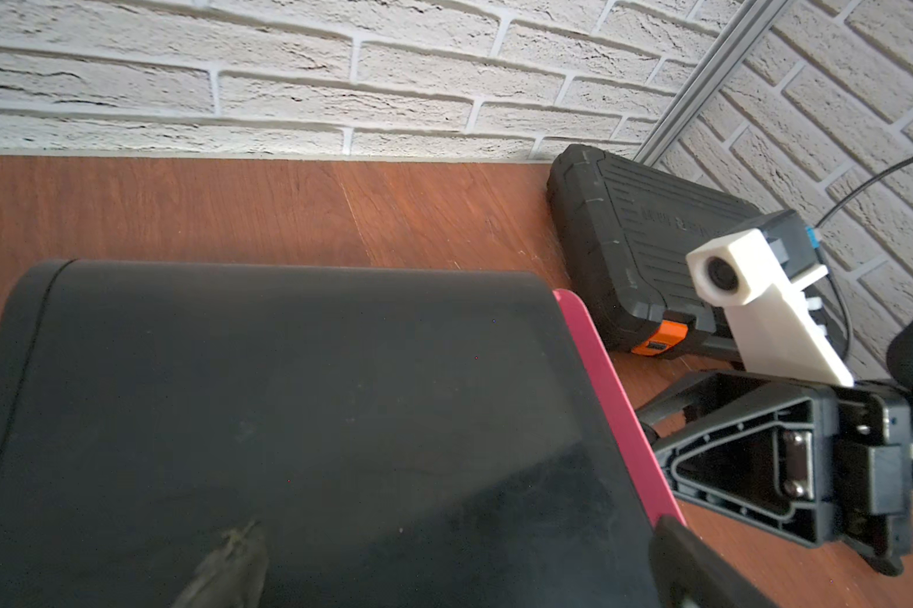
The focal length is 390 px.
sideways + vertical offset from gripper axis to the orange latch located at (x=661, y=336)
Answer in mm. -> Move the gripper 209 mm right and 121 mm down.
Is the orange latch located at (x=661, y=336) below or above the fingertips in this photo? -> The orange latch located at (x=661, y=336) appears above the fingertips in the photo.
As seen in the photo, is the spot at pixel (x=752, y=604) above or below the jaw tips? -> The spot at pixel (x=752, y=604) appears below the jaw tips in the photo.
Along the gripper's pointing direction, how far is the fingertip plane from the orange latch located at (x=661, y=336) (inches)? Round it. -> 11 in ahead.
